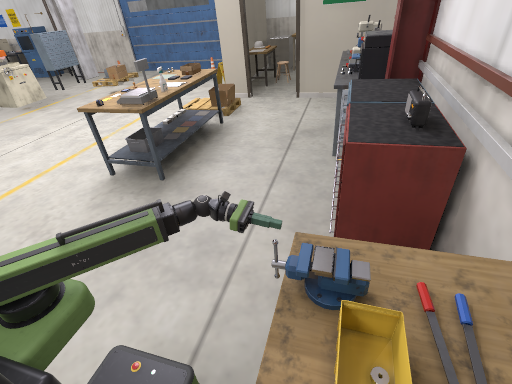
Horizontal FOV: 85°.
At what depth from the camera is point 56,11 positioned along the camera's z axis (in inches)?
336.43

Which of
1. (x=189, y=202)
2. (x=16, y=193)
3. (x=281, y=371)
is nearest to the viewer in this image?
(x=281, y=371)

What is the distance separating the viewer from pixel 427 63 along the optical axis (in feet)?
8.02

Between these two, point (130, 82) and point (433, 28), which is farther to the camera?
point (130, 82)

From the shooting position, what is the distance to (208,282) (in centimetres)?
207.6

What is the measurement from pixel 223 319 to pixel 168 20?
9696 mm

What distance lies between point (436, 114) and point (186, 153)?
10.035 ft

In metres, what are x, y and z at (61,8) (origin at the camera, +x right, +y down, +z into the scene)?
(-5.836, -5.506, 8.411)

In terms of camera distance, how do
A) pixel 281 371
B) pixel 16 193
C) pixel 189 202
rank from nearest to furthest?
pixel 281 371 < pixel 189 202 < pixel 16 193

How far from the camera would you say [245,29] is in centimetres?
537.5

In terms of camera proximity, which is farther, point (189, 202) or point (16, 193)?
point (16, 193)

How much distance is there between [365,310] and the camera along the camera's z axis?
2.411 feet

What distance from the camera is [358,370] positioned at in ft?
2.35

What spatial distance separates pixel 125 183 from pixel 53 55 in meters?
7.17

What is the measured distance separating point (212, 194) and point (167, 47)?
27.135 ft

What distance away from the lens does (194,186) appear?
126.66 inches

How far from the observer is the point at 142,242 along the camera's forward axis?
2.737ft

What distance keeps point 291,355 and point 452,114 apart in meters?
1.79

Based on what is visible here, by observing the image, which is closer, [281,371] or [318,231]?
[281,371]

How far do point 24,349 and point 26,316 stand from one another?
86 millimetres

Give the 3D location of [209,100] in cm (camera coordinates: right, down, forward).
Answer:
(-94.8, -186.6, 571.6)

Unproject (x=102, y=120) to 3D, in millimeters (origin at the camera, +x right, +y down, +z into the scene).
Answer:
(-3052, -1422, 5573)

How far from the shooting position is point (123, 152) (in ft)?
11.76
